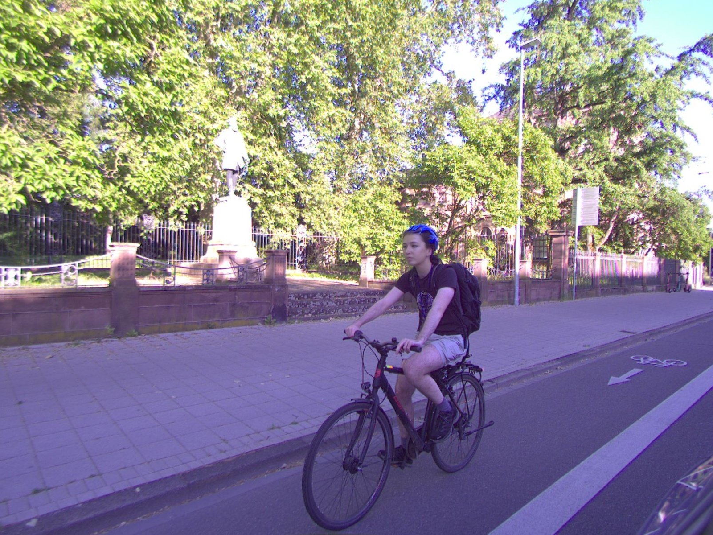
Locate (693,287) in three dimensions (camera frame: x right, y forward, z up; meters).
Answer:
(20.87, 28.55, -1.17)

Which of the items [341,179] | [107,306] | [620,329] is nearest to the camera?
[107,306]

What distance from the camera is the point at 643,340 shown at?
9740mm

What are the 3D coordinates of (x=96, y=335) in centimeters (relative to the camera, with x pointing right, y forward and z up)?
(-411, 679, -103)

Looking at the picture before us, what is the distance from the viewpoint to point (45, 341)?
632cm

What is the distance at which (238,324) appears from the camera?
8.47 metres

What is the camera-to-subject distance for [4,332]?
5970mm

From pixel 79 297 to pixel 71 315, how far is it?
0.94 ft

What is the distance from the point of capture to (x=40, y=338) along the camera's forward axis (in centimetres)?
629

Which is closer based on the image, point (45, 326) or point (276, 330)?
point (45, 326)

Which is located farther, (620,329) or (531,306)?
(531,306)

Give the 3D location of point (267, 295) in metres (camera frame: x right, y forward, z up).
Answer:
(-1.82, 8.90, -0.54)

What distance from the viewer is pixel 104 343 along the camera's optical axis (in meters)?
6.43

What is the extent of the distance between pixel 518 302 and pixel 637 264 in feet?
46.2

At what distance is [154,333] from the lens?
734cm

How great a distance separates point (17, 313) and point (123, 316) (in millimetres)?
1408

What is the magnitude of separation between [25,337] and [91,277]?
2.84 m

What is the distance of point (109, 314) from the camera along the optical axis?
691 cm

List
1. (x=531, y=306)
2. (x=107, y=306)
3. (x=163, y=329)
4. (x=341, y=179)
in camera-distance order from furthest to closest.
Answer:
(x=341, y=179) → (x=531, y=306) → (x=163, y=329) → (x=107, y=306)

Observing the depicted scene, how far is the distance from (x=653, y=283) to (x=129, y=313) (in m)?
28.9

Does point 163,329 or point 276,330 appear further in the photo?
point 276,330

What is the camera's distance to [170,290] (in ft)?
24.7

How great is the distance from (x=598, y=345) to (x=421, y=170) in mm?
10784
